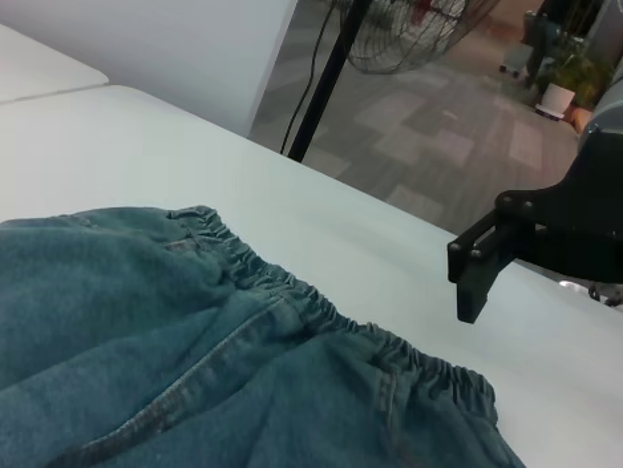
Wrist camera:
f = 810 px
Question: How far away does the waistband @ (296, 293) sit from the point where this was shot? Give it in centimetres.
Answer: 47.2 cm.

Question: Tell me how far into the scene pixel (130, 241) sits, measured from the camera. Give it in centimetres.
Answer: 42.9 cm.

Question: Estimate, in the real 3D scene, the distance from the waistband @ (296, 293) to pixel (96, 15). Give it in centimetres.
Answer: 54.3 cm.

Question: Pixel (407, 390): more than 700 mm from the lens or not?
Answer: No.

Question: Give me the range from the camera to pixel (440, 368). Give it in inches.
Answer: 18.2 in.

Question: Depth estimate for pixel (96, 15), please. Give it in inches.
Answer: 34.7 in.

